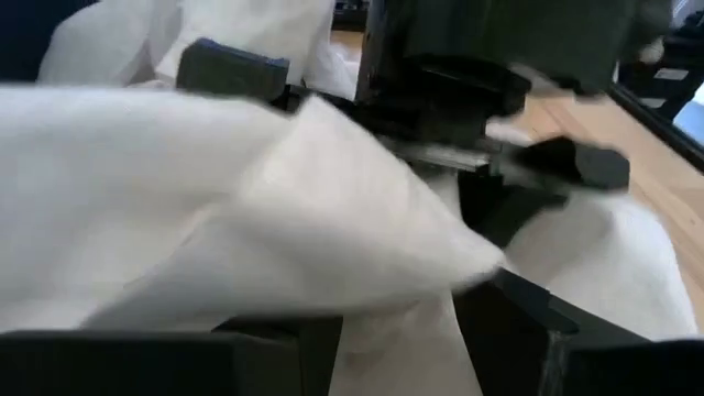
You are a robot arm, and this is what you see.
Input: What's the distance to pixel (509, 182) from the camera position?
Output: 0.141 m
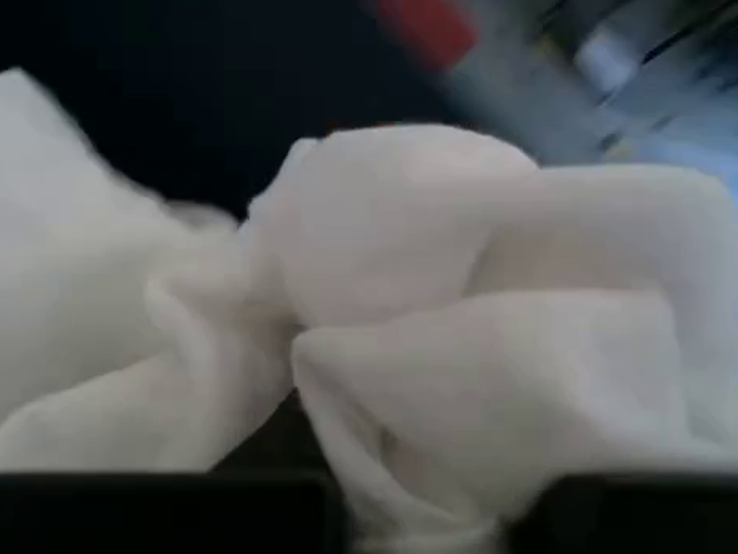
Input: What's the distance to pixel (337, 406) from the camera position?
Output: 0.072 m
